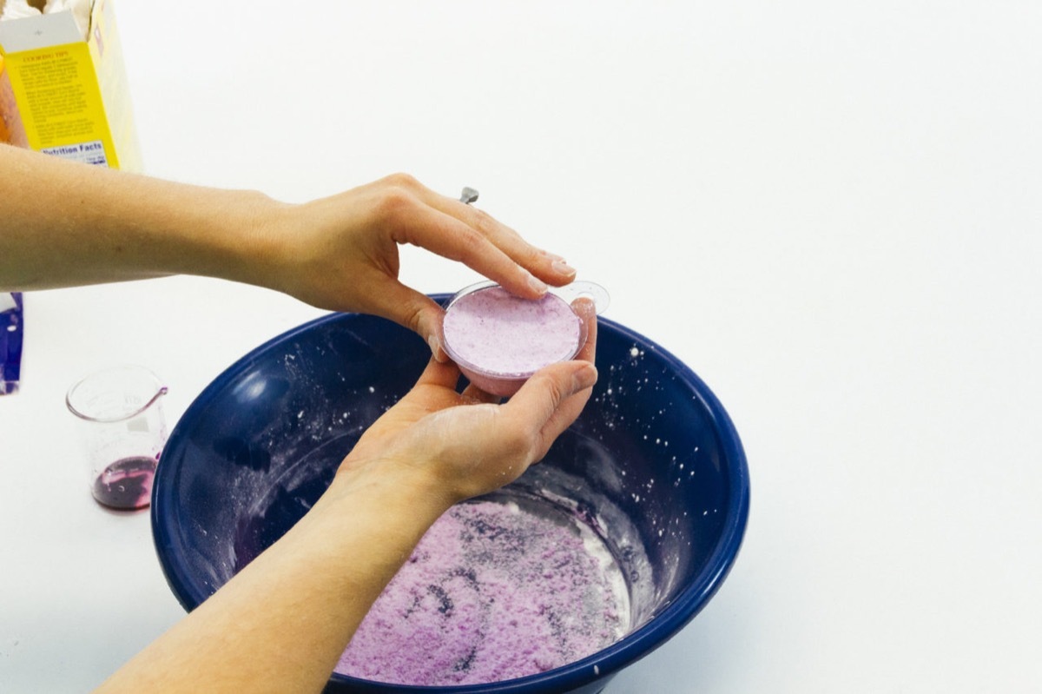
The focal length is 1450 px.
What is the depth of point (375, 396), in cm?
76.8
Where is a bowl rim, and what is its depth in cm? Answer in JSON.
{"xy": [563, 673], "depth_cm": 57.2}
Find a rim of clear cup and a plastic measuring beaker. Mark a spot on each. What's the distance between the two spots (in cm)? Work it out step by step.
Rim of clear cup: at (123, 415), depth ≈ 73.5 cm
Plastic measuring beaker: at (120, 432), depth ≈ 76.1 cm
Offset across the image ≈ 1.4 cm
Depth offset = 76.1 - 73.5 = 2.6 cm
Total distance = √(offset across the image² + depth offset²) = √(1.4² + 2.6²) = 3.0 cm
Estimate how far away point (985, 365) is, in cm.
86.0
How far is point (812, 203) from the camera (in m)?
1.006
